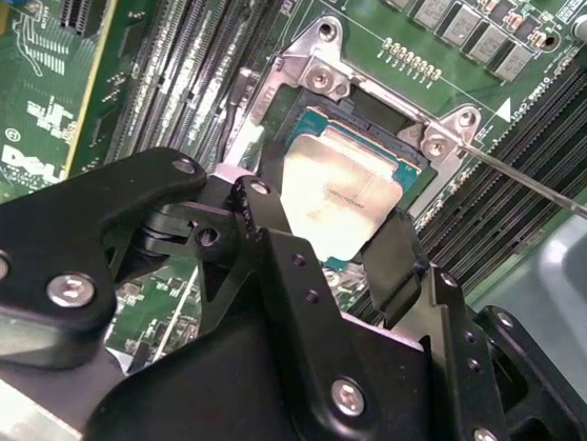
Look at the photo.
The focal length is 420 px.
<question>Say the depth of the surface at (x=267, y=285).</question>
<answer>8 cm.</answer>
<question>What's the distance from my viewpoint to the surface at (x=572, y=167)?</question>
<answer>15 cm.</answer>
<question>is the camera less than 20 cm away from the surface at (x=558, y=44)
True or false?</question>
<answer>True.</answer>
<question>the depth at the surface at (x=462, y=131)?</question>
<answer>14 cm.</answer>
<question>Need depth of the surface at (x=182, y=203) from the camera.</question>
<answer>10 cm.</answer>
